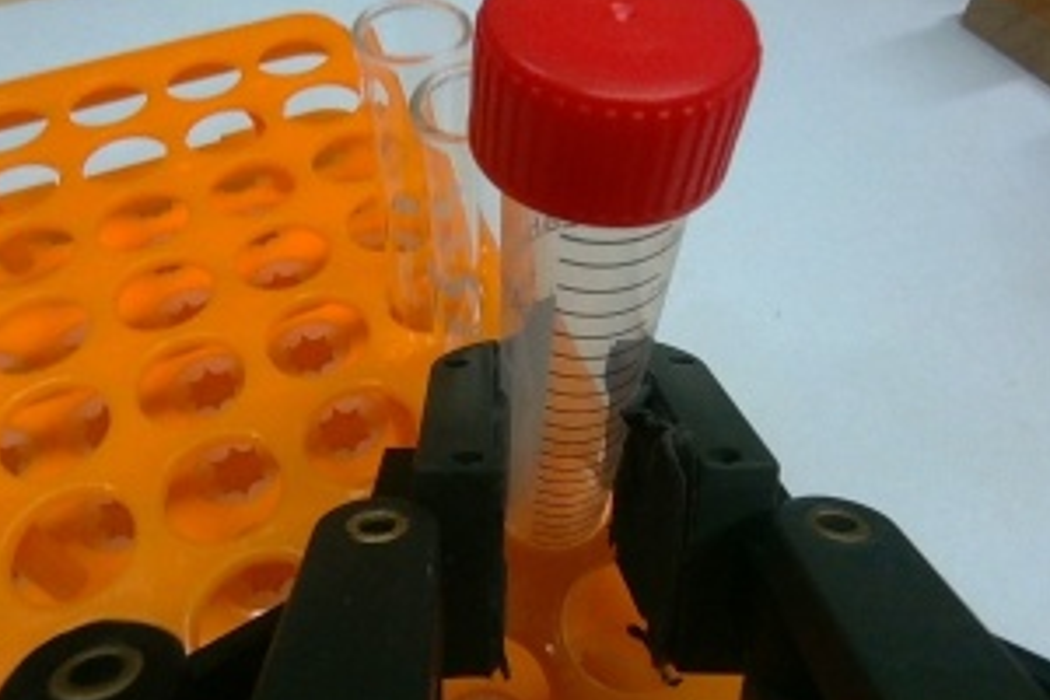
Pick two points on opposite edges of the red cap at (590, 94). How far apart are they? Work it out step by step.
True size ~ 1.7 cm
Endpoints: (474, 94), (750, 94)
Size in the image = 750 - 474 = 276 px
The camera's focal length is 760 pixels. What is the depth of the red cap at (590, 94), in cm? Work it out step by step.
Depth = focal length * true size / size in the image = 760 * 1.7 / 276 = 4.7 cm
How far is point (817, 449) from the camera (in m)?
0.176
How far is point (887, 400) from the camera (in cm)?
18.4
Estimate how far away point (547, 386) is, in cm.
7.2
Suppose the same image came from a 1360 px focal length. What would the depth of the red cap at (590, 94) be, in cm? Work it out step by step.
Depth = focal length * true size / size in the image = 1360 * 1.7 / 276 = 8.4 cm
